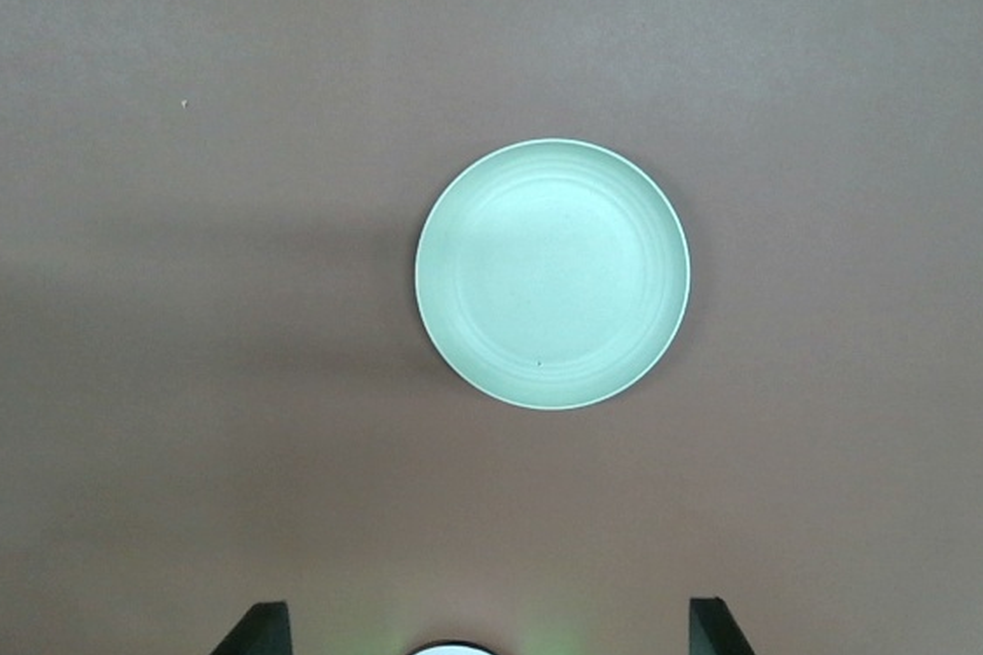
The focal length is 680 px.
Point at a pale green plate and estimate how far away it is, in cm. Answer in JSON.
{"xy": [552, 268], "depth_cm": 57.0}
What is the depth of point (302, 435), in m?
0.633
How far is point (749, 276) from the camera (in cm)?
57.1
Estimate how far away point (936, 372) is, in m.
0.595
